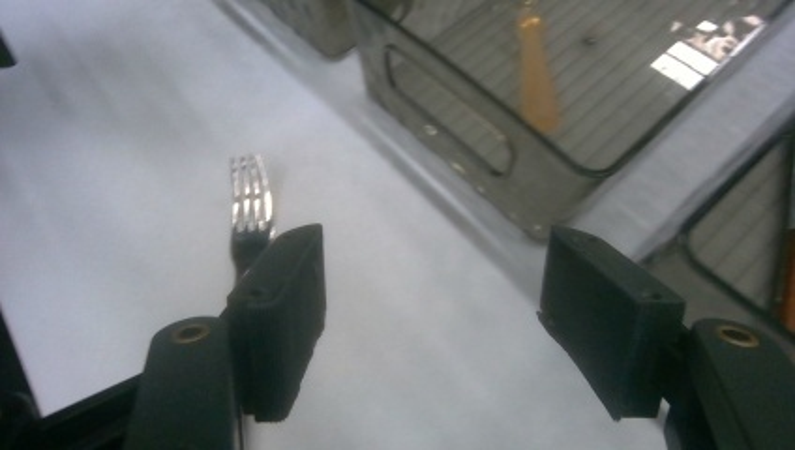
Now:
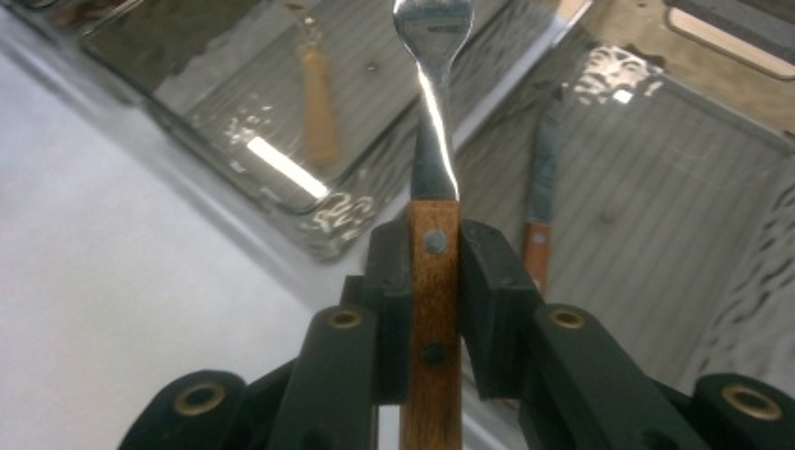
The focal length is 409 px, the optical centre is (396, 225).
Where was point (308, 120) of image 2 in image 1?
[521, 89]
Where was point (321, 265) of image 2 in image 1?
[532, 245]
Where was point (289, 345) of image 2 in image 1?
[498, 327]
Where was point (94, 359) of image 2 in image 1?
hidden
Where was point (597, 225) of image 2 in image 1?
out of view
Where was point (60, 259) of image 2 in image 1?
[263, 203]
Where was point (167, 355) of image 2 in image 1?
[367, 315]
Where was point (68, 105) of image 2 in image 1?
[272, 56]
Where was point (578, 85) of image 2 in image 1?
out of view
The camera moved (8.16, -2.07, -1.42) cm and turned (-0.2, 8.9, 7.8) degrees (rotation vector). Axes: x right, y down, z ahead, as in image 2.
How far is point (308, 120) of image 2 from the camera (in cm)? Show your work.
Match in image 1: (521, 89)
Lens distortion: small
Corrected for the turn = (521, 89) rotated by (0.2, -8.9, -7.8) degrees = (436, 81)
Shift in x = 436 − 308 = 128 px
Pixels from centre = 436 − 396 = 40 px
Depth = (focal length × move right − pixels from centre × move ahead) / shift = (409 × 8.16 − 40 × (-1.42)) / 128 = (3337.44 − (-56.8)) / 128 = 3394.24 / 128 = 26.5 cm
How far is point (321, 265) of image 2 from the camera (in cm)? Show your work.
Match in image 1: (532, 245)
Lens distortion: small
Corrected for the turn = (532, 245) rotated by (0.2, -8.9, -7.8) degrees = (466, 229)
Shift in x = 466 − 321 = 145 px
Pixels from centre = 466 − 396 = 70 px
Depth = (focal length × move right − pixels from centre × move ahead) / shift = (409 × 8.16 − 70 × (-1.42)) / 145 = (3337.44 − (-99.4)) / 145 = 3436.84 / 145 = 23.7 cm
